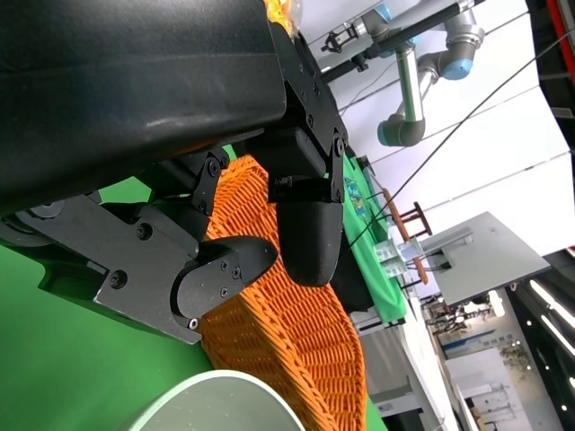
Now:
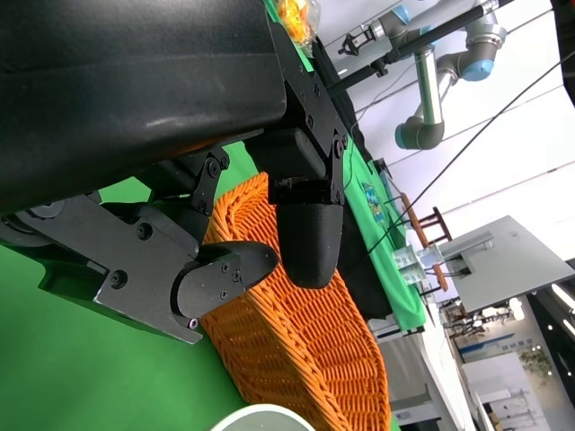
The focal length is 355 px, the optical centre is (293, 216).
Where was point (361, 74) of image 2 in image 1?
[342, 69]
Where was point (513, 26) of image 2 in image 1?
[491, 27]
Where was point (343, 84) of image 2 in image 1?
[324, 79]
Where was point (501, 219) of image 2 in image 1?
[480, 215]
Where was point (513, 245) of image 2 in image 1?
[491, 240]
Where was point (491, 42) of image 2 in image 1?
[470, 42]
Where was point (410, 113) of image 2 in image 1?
[392, 111]
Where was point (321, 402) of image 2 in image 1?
[295, 377]
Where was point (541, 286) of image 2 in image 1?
[518, 279]
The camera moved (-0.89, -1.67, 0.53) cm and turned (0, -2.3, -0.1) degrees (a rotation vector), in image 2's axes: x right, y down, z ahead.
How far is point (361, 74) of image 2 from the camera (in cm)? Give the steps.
Match in image 1: (342, 69)
Lens distortion: small
Without the rotation = (342, 69) rotated by (0, 2.3, 0.1) degrees = (357, 68)
Disparity in y = 68 - 74 = -6 px, too small to triangulate
Depth ≈ 79.1 cm
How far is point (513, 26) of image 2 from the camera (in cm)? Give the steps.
Match in image 1: (491, 27)
Lens distortion: small
Without the rotation = (491, 27) rotated by (0, 2.3, 0.1) degrees = (510, 23)
Disparity in x = 510 - 513 = -3 px, too small to triangulate
Depth ≈ 161.0 cm
